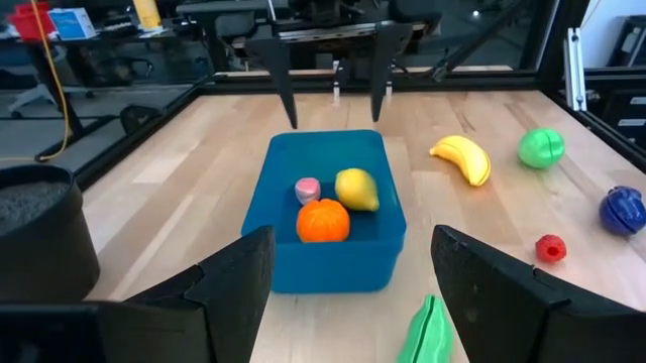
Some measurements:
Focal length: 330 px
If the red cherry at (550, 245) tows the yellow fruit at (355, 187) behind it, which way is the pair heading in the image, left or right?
right

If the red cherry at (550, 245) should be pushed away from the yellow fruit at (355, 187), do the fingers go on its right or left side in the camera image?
left

